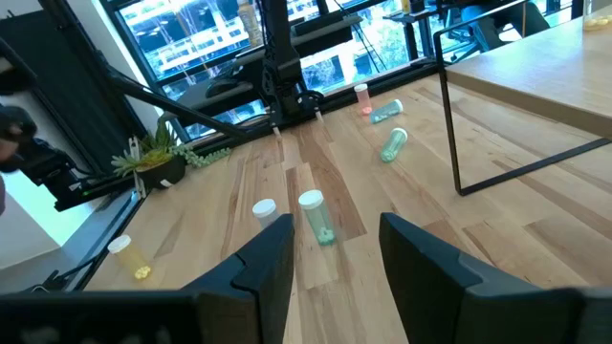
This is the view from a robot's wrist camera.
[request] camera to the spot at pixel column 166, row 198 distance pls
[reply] Around 618 mm.
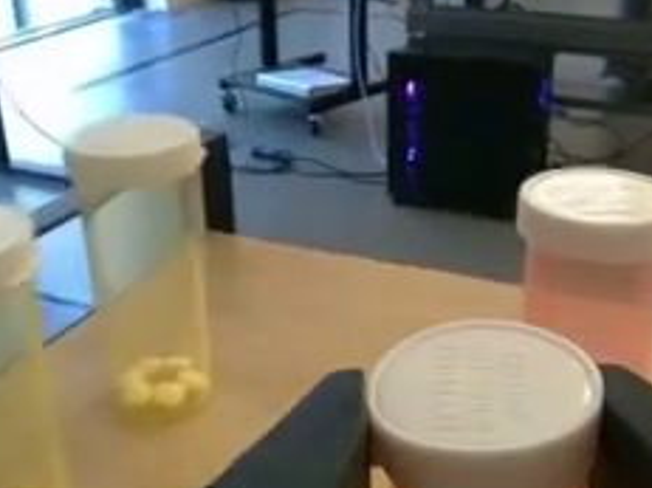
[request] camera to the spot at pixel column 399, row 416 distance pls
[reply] Around 98 mm.
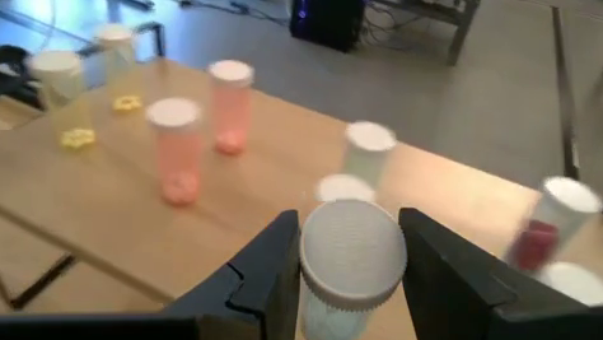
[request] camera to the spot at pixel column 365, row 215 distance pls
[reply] Around 97 mm.
